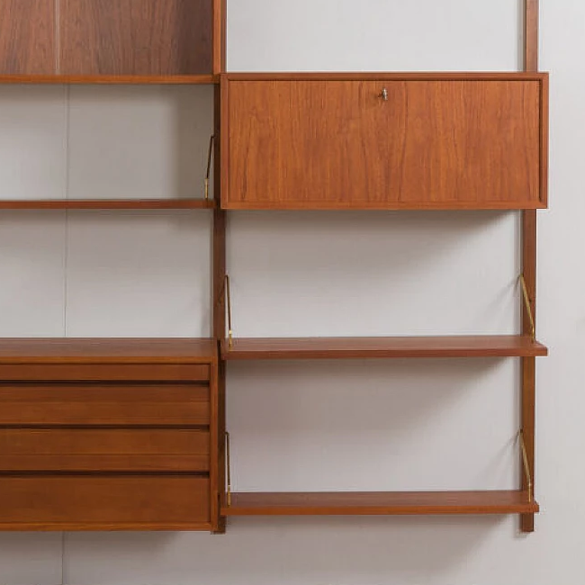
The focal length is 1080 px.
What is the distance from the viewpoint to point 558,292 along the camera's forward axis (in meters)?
2.80

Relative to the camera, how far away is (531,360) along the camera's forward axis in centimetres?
279

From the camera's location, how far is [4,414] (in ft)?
8.09

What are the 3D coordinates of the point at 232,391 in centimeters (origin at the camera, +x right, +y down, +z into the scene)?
(-15, 25, 276)

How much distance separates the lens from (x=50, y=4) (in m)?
2.50

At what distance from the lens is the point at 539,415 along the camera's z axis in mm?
2835

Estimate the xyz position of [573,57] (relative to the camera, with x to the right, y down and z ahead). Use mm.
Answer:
(706, -593, 2728)

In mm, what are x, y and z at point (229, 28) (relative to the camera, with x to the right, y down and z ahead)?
(-157, -657, 2640)

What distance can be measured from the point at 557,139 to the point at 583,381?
2.04ft

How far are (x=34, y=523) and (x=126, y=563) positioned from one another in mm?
362

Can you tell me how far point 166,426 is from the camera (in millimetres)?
2508

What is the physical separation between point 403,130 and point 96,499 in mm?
1099

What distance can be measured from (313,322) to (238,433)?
0.34 m

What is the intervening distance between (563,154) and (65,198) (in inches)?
49.8

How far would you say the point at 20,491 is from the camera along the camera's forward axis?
2.49 m

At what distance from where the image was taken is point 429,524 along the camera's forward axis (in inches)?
111

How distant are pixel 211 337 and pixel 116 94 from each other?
2.16 ft

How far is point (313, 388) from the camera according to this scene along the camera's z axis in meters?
2.78
